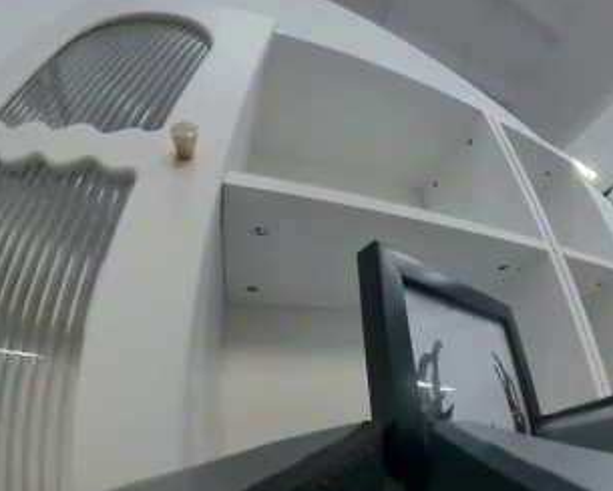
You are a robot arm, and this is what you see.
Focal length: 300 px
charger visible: Nope.
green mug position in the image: No green mug visible.
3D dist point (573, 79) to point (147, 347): 17 ft.
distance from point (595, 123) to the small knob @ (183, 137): 19 ft.
